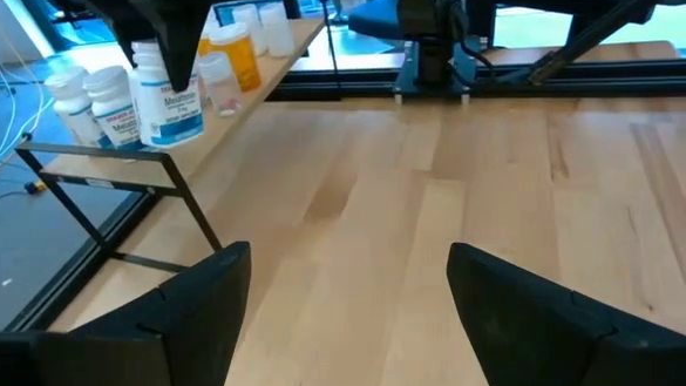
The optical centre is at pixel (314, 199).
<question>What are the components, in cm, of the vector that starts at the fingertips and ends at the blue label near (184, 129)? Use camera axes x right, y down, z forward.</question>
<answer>-12.3, -8.0, 22.1</answer>
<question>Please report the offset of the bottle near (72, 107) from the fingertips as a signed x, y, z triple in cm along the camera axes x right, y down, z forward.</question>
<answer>-24.8, -10.9, 26.0</answer>
